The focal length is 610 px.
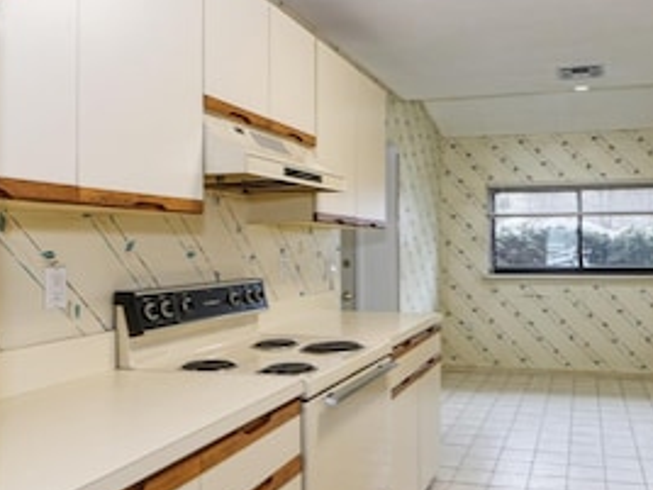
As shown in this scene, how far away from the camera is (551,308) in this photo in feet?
18.2

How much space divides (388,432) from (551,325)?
374cm

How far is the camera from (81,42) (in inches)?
57.5

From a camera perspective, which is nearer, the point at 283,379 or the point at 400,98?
the point at 283,379

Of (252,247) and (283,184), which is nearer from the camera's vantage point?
(283,184)

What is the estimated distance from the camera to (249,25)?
2.11 meters

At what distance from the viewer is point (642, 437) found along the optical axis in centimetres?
368

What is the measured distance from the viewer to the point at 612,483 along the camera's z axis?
3013 mm

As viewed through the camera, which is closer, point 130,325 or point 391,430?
point 130,325

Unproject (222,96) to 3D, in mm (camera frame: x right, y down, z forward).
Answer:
(-306, -474, 1982)

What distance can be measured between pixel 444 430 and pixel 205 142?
2884mm

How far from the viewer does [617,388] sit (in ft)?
15.9

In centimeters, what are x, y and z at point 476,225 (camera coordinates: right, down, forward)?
(152, -19, 581)

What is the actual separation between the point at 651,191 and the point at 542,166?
40.4 inches

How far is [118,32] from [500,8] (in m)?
1.97

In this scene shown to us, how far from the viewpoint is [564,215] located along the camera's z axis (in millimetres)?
5551

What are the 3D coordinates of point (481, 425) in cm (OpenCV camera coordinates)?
(110, 124, 410)

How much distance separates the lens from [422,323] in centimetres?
282

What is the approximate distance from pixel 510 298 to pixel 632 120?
1.99 metres

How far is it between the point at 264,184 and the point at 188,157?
1.60 ft

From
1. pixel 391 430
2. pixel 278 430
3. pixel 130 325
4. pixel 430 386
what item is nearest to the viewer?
pixel 278 430

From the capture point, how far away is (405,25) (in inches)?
124

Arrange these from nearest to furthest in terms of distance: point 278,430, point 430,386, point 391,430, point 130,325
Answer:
point 278,430, point 130,325, point 391,430, point 430,386
